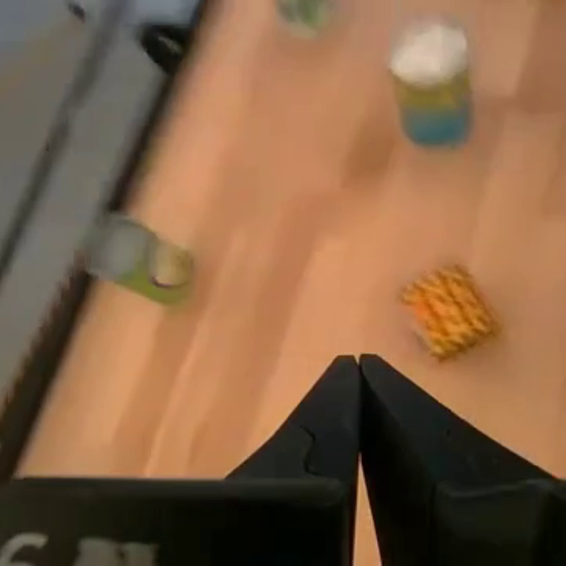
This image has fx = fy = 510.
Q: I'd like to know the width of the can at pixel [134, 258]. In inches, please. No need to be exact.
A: About 2 inches across.
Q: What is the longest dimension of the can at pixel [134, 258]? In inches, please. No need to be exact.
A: around 4 inches
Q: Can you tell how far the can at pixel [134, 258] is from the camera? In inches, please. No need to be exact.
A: It's 18 inches away.
